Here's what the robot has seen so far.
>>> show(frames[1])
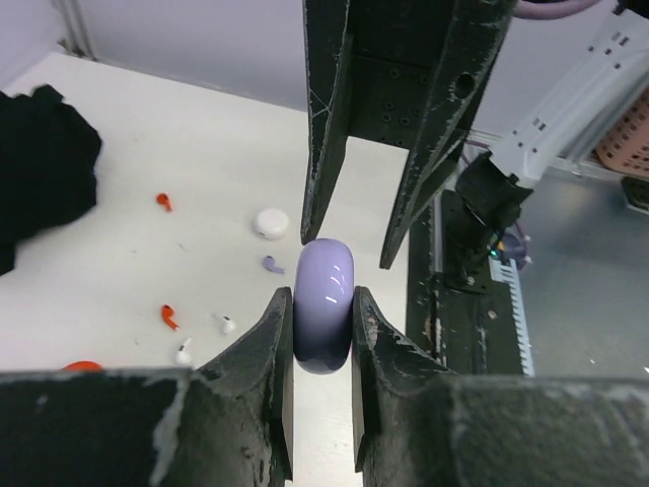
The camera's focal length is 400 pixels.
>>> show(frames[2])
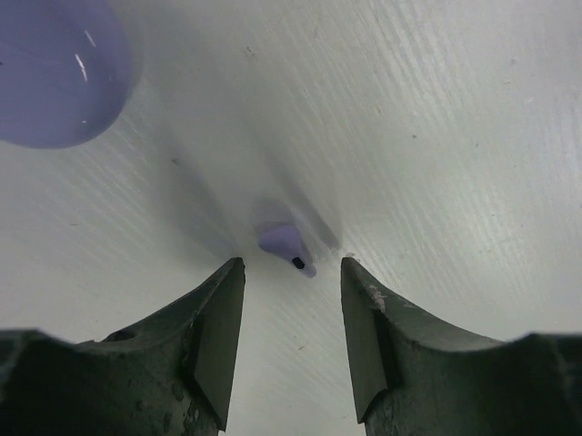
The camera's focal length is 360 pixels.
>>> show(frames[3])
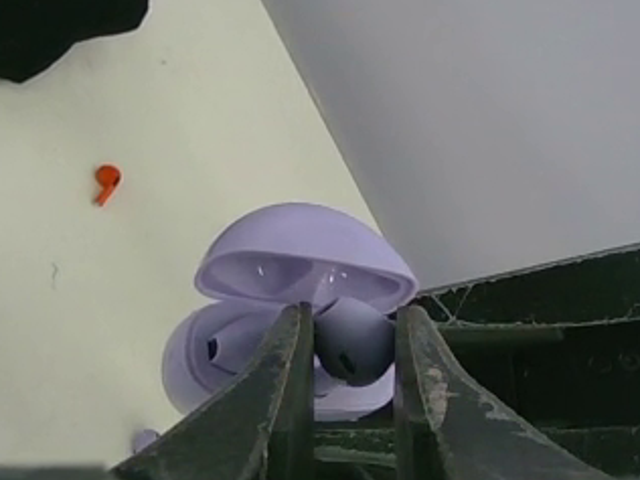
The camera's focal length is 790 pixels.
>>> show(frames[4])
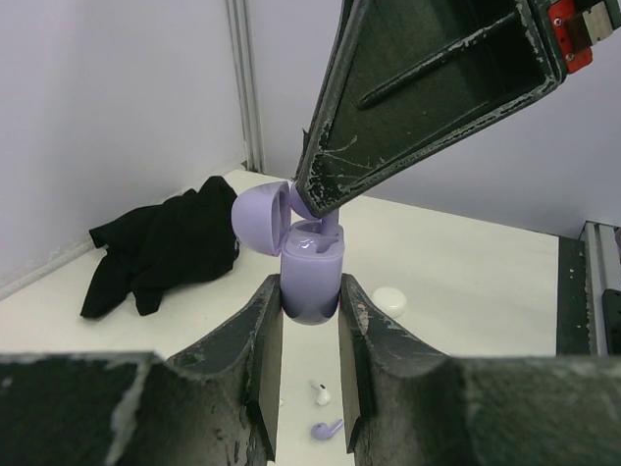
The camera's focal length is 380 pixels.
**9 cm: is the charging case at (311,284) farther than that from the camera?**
yes

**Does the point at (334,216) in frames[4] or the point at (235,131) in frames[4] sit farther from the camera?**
The point at (235,131) in frames[4] is further.

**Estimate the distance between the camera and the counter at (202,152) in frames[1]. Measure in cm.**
64 cm, roughly.

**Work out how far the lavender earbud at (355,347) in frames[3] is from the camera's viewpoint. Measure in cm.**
About 15 cm.

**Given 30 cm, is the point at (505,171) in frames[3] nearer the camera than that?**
no

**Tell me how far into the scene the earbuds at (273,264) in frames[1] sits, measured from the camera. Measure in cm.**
Its depth is about 53 cm.

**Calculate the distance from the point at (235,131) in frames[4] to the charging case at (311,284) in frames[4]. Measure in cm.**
Around 87 cm.

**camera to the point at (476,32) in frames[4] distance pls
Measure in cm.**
11 cm or so.

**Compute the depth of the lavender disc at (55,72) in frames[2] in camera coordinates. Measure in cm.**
Maybe 8 cm.

